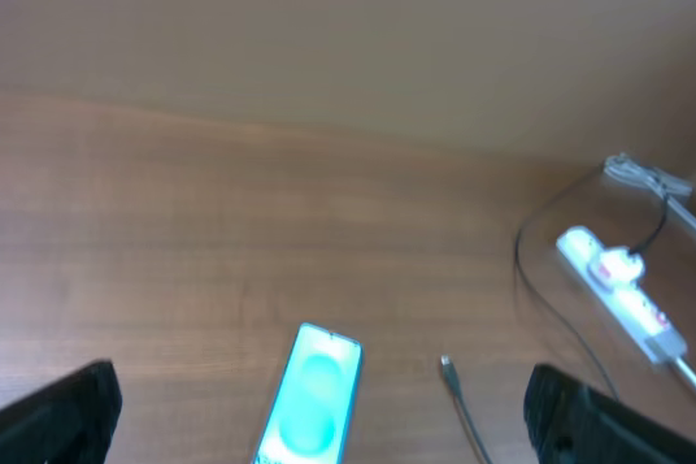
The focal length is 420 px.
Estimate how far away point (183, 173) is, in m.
0.53
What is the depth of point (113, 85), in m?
0.55
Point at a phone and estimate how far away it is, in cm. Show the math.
Position in the image: (307, 426)
Opposite edges: (277, 393), (349, 419)
Apparent span = √((349 − 277)² + (419 − 393)²) = 77 px
Real span ≈ 6.9 cm
Distance = focal length × real span / apparent span = 420 × 6.9 / 77 = 37.6 cm
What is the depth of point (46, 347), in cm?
35.4
